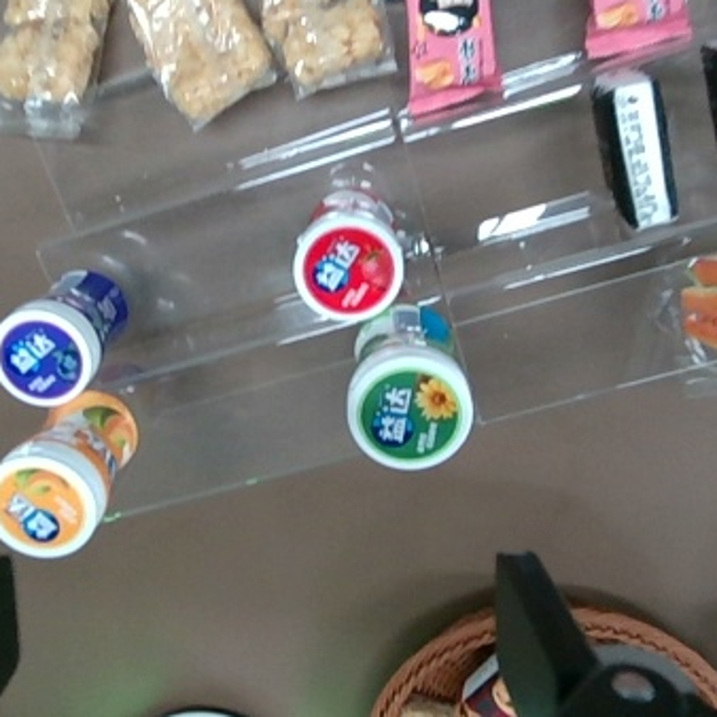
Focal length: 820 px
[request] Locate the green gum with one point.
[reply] (412, 404)
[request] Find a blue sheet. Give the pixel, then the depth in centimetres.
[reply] blue sheet not found
